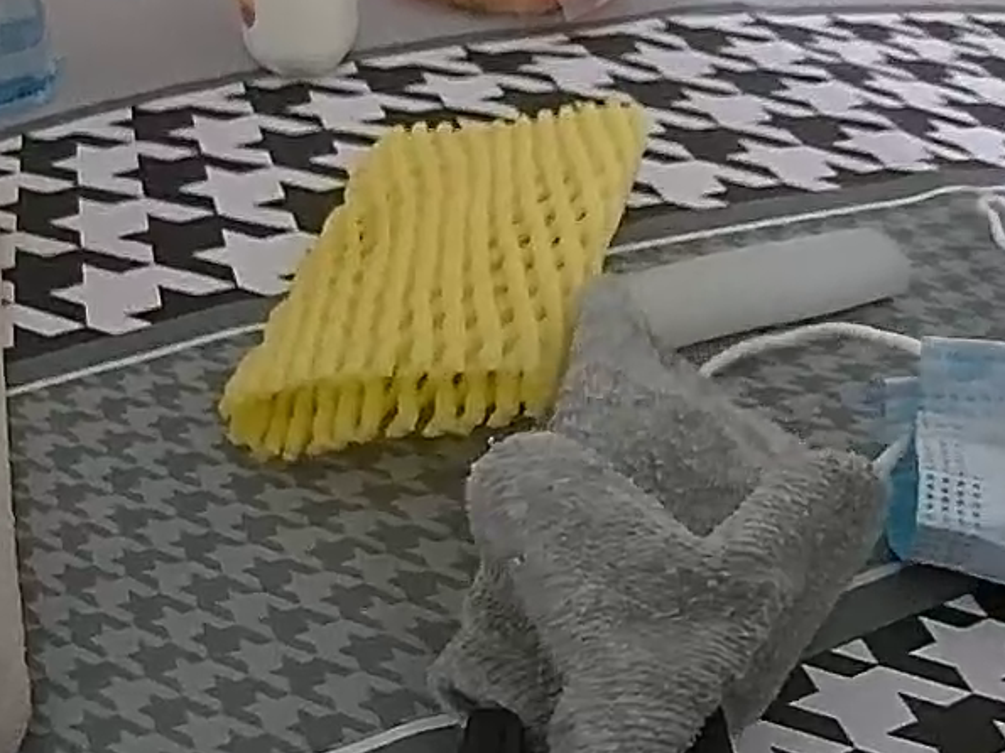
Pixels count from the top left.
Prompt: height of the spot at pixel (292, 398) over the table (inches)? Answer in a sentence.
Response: The spot at pixel (292, 398) is 0.7 inches above the table.

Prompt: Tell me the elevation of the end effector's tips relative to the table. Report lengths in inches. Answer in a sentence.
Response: The tool tip's height over the table is 0.7 inches.

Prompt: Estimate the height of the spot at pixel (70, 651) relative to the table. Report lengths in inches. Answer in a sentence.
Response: Measured up from the table, the spot at pixel (70, 651) is at 0.0 inches.

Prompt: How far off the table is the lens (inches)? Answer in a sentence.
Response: The camera is 5.4 inches above the table.

